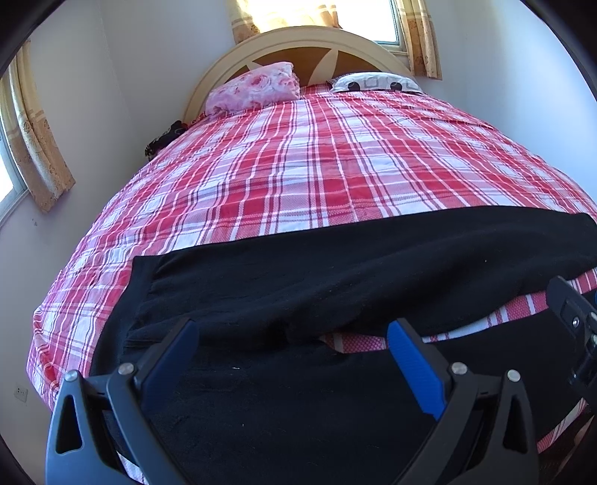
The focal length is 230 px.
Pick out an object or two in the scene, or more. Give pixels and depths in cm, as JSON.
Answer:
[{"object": "white patterned pillow", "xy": [373, 82], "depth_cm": 101.2}, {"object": "pink floral pillow", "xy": [254, 88], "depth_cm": 97.3}]

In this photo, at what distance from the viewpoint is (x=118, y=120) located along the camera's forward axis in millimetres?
1193

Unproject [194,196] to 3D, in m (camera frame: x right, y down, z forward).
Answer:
(-0.190, -0.115, 0.408)

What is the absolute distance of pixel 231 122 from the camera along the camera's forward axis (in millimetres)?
897

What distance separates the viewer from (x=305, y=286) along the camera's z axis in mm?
215

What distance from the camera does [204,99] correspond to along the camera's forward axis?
4.450 ft

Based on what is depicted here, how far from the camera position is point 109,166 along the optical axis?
1.171 m

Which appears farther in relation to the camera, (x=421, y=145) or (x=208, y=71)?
(x=208, y=71)

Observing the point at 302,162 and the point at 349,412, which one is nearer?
the point at 349,412

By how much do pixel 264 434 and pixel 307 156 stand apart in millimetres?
448

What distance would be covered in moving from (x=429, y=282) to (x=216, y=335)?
0.192 m

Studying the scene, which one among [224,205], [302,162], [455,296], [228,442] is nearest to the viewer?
[228,442]

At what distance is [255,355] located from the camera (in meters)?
0.167

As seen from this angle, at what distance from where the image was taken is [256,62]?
1.190 meters

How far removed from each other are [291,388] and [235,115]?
1211 mm

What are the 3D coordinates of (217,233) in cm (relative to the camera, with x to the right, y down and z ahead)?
(-10.6, -3.0, 31.4)

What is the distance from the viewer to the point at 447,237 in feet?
0.685

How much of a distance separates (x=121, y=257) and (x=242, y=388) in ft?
1.095
